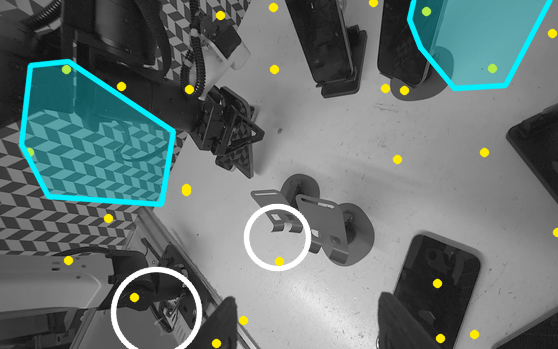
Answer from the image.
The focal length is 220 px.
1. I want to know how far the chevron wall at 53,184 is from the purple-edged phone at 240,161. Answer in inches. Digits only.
18.5
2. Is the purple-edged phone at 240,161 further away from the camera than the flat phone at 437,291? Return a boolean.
True
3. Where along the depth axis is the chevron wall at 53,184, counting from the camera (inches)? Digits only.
21.5
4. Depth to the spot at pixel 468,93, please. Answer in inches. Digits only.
10.5
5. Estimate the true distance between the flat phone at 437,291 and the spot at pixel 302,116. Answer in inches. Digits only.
13.0
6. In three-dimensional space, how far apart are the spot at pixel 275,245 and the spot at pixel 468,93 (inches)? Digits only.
13.8
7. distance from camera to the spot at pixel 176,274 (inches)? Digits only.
17.7
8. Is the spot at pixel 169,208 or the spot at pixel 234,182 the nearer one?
spot at pixel 234,182
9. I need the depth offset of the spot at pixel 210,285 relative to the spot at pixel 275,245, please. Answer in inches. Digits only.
2.5
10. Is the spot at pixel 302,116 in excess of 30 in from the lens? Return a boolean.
False
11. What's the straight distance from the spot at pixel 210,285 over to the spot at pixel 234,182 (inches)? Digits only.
8.0
